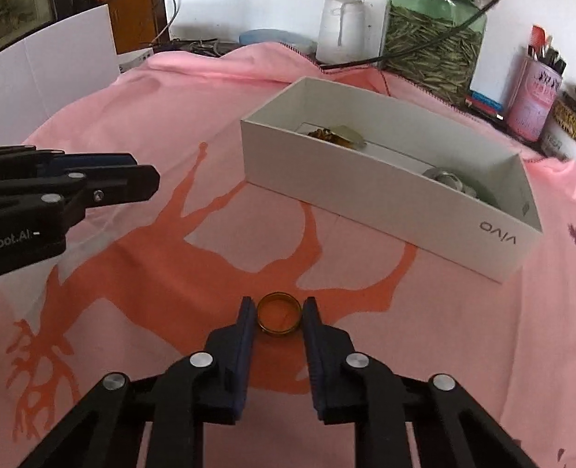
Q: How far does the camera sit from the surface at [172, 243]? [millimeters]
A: roughly 152 mm
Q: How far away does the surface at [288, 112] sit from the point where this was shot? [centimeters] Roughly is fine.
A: roughly 20 cm
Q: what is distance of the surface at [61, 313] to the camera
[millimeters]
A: roughly 115 mm
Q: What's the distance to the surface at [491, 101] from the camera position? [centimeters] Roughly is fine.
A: roughly 32 cm
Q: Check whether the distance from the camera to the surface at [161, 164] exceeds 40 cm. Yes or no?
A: no
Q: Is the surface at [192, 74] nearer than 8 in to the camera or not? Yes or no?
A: no
